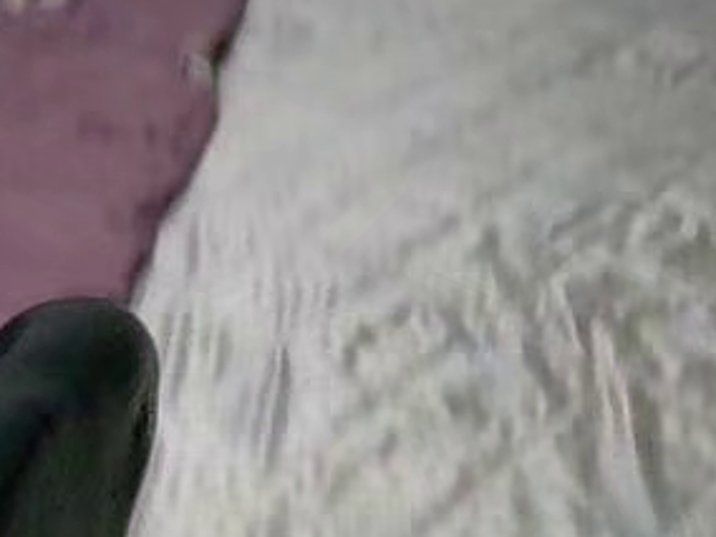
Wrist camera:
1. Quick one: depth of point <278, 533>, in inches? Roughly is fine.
It's about 21 in away.
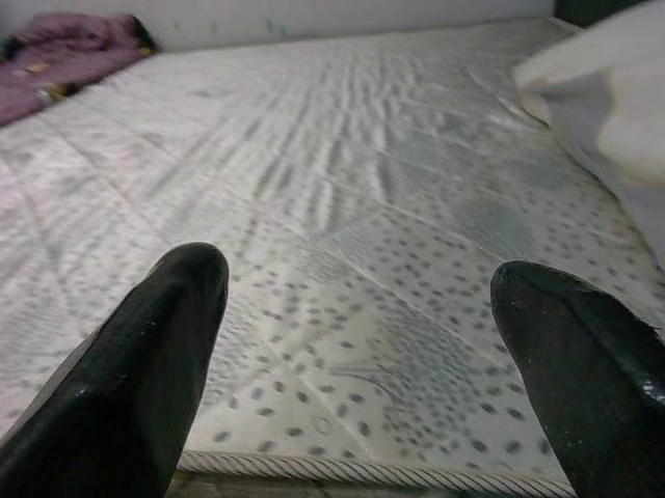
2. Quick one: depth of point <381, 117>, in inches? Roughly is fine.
It's about 26 in away.
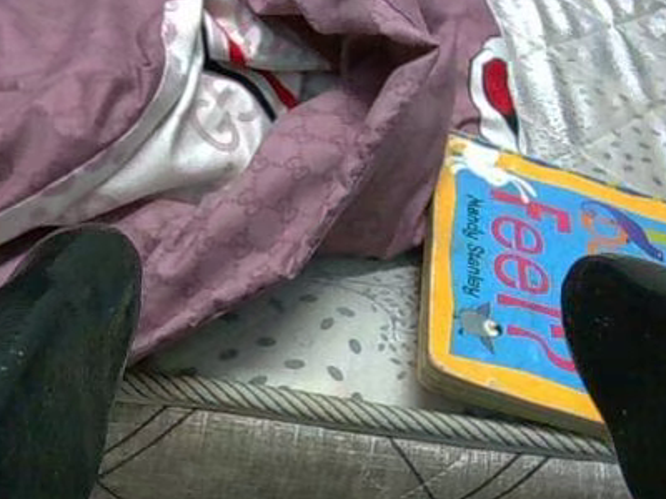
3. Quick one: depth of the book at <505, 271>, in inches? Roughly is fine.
It's about 12 in away.
